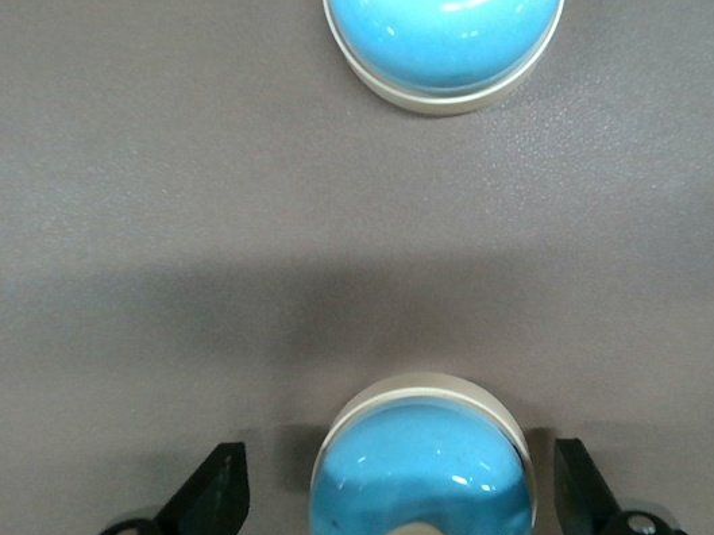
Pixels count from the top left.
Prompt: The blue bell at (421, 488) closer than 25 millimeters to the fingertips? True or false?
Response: false

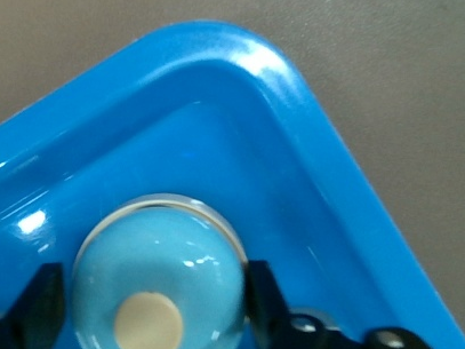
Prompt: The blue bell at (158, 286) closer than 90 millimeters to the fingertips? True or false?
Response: true

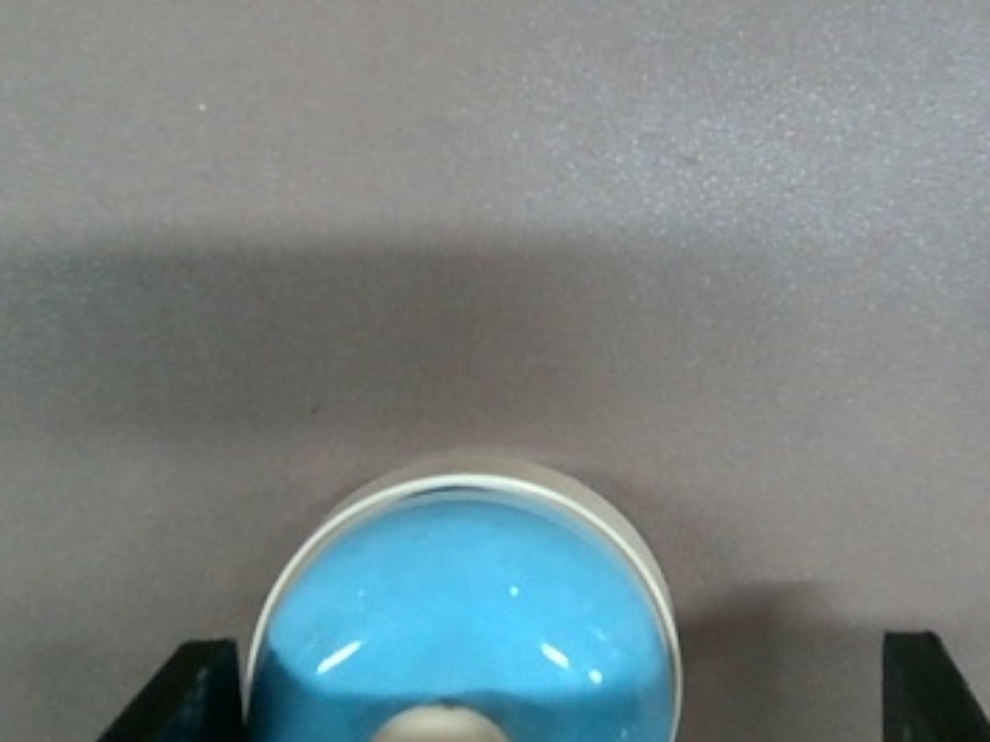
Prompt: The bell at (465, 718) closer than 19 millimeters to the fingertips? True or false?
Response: false

